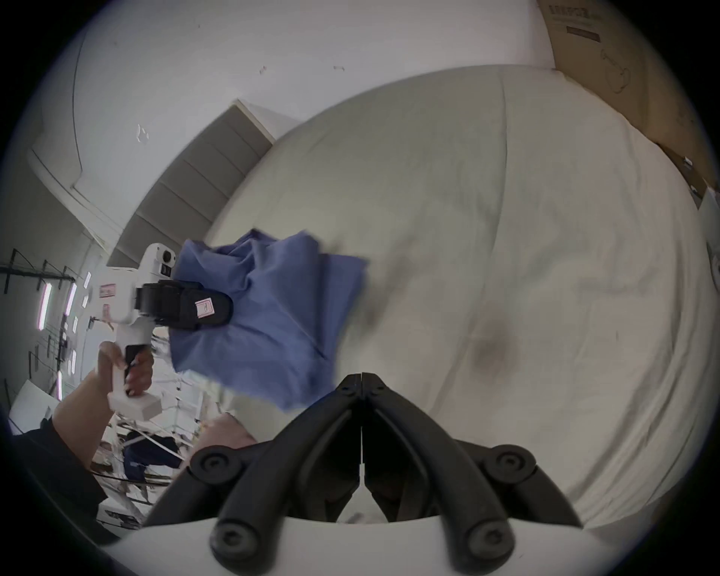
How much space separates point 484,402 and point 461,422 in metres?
0.02

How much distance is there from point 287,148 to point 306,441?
0.91 metres

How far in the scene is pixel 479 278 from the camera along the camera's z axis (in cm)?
16.2

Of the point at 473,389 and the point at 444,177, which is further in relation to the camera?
the point at 444,177

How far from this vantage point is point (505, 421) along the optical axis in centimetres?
10.9

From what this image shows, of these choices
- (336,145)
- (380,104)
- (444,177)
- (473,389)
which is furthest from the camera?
(380,104)

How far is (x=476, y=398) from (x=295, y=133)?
110.9cm

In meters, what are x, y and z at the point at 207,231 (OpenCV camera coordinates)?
(-0.682, -0.252, 0.769)

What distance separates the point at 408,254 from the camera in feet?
0.68

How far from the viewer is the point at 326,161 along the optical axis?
16.13 inches

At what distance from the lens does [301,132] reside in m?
0.74

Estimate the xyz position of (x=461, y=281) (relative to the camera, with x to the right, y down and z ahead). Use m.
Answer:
(0.087, -0.006, 0.169)

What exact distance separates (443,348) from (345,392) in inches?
3.91

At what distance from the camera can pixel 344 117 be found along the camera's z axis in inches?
21.80

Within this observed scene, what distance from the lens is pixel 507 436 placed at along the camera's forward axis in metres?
0.10

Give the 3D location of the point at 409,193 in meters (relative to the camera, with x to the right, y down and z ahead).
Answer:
(0.061, -0.117, 0.242)

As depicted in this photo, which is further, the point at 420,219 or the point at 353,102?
the point at 353,102

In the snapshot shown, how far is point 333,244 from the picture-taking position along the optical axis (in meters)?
0.27

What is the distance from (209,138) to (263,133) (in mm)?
357

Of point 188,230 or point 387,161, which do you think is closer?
point 387,161

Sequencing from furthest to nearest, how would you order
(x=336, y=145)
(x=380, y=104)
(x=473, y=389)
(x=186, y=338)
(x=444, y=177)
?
(x=380, y=104), (x=336, y=145), (x=444, y=177), (x=186, y=338), (x=473, y=389)

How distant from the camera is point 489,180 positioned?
7.64 inches

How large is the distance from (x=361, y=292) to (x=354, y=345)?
0.05 m
